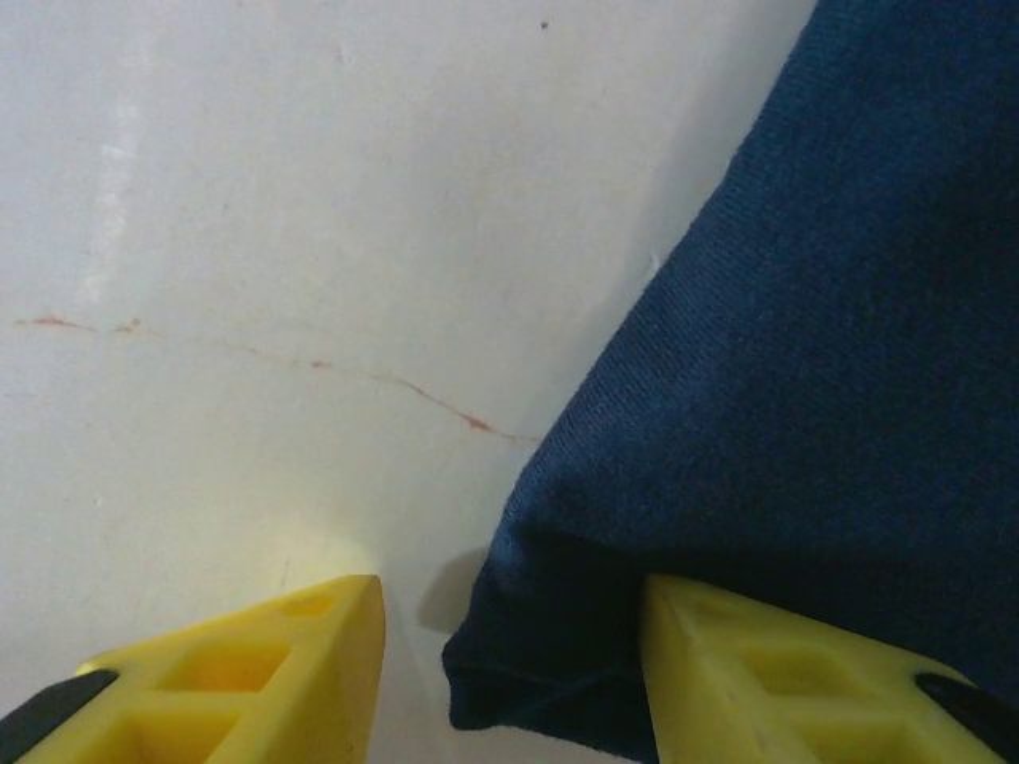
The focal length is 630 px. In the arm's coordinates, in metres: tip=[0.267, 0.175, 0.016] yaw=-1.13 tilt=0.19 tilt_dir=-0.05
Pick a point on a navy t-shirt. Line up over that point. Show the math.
Navy t-shirt: at (765, 398)
Where the gripper would land: (515, 605)
Error right in the picture ≈ 0.031 m
Error up in the picture ≈ 0.034 m
Picture right, in the arm's axes = (cos(yaw), sin(yaw)) = (cos(-1.13), sin(-1.13)) = (0.427, -0.904)
Picture up, in the arm's axes = (-sin(yaw), cos(yaw)) = (0.904, 0.427)
Move = error right × picture right + error up × picture up = 0.031 × (0.427, -0.904) + 0.034 × (0.904, 0.427) = (0.044, -0.014) m
Target = tip + move = (0.267, 0.175) + (0.044, -0.014) = (0.311, 0.161) m
Distance to move = √(0.044² + (-0.014)²) = 0.046 m
Already lined up (within 0.02 m)? 0.046 ≥ 0.02, so no
